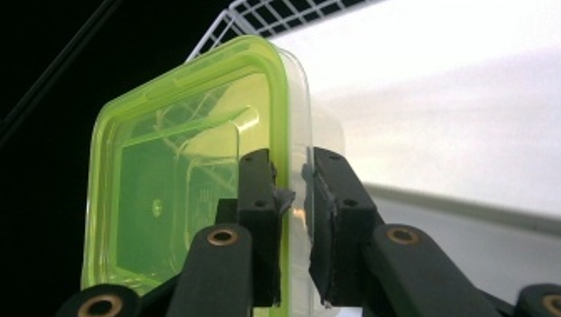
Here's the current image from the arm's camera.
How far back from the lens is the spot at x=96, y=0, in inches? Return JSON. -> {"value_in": 41.2}
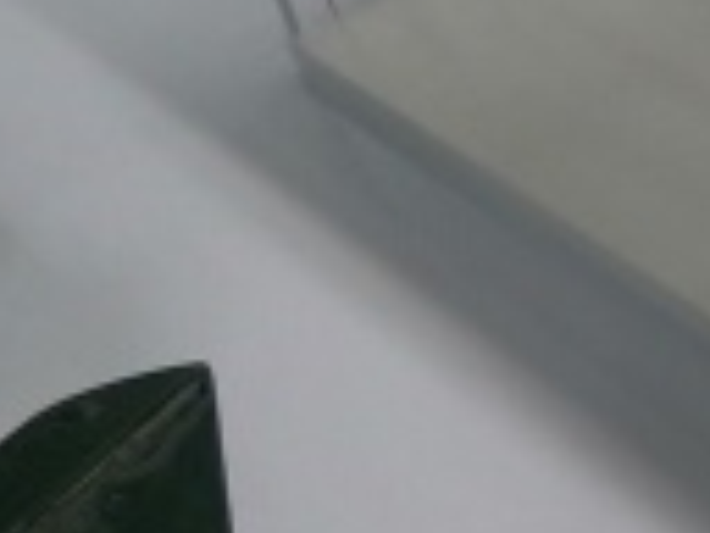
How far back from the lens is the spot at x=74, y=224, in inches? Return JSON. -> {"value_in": 16.3}
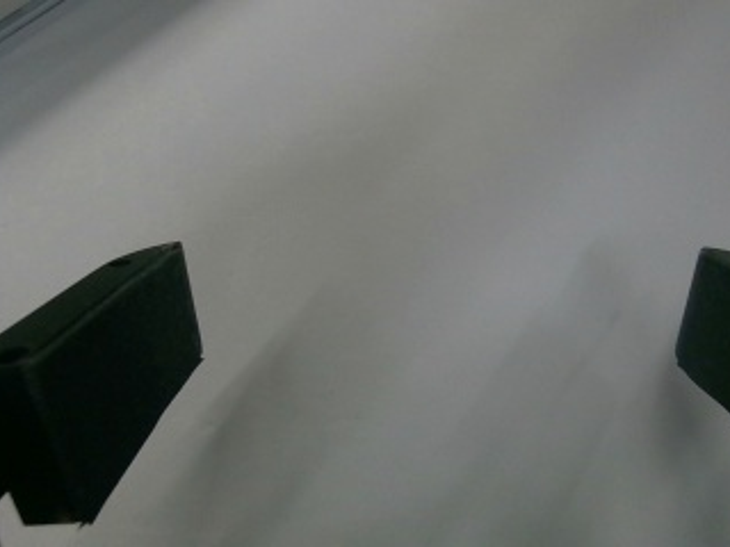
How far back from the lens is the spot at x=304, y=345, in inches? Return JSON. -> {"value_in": 4.8}
